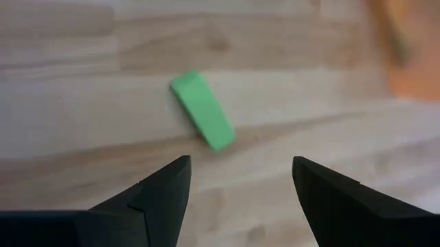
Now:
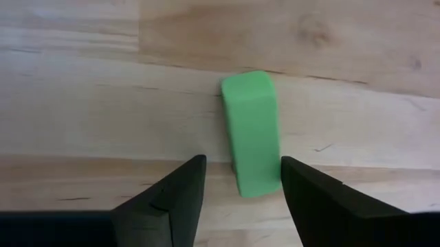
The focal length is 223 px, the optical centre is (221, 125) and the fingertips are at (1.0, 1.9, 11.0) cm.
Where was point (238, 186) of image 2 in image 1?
[208, 143]
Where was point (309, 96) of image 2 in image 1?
[226, 82]
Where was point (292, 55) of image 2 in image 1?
[209, 59]
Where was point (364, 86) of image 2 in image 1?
[257, 70]
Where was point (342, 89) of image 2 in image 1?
[245, 74]
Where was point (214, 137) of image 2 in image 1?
[176, 118]
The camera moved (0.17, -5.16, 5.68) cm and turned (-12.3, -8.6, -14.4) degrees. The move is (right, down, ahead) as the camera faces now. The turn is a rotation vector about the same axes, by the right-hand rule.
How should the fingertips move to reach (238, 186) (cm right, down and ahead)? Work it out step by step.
Same point in image 1: (208, 143)
Lens distortion: small
Without the rotation = (208, 143) rotated by (12.3, 8.6, 14.4) degrees = (243, 96)
Shift in y = 96 - 186 = -90 px
Pixels from centre = 96 - 125 = -29 px
Depth = (focal length · move down - pixels from centre · move ahead) / shift = (223 · (-5.16) - (-29) · 5.68) / (-90) = (-1150.68 - (-164.72)) / (-90) = -985.96 / (-90) = 11.0 cm
Right of the camera = (x - centre x) · depth / focal length = (238 - 221) · 11.0 / 223 = 0.8 cm
Down from the camera = (y - centre y) · depth / focal length = (186 - 125) · 11.0 / 223 = 3.0 cm
From the fingertips = (right, down, depth) - fingertips = (0.8, 3.0, 11.0) - (1.0, 1.9, 11.0) = (-0.2, 1.1, 0.0) cm
Between the fingers? yes
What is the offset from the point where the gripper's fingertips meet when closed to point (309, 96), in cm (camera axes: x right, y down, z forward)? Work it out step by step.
Same point in image 1: (226, 82)
Lens distortion: small
Without the rotation = (226, 82) rotated by (12.3, 8.6, 14.4) degrees = (279, 36)
Shift in y = 36 - 96 = -60 px
Pixels from centre = 36 - 125 = -89 px
Depth = (focal length · move down - pixels from centre · move ahead) / shift = (223 · (-5.16) - (-89) · 5.68) / (-60) = (-1150.68 - (-505.52)) / (-60) = -645.16 / (-60) = 10.8 cm
Right of the camera = (x - centre x) · depth / focal length = (309 - 221) · 10.8 / 223 = 4.3 cm
Down from the camera = (y - centre y) · depth / focal length = (96 - 125) · 10.8 / 223 = -1.4 cm
From the fingertips = (right, down, depth) - fingertips = (4.3, -1.4, 10.8) - (1.0, 1.9, 11.0) = (3.3, -3.3, -0.2) cm
Between the fingers? no
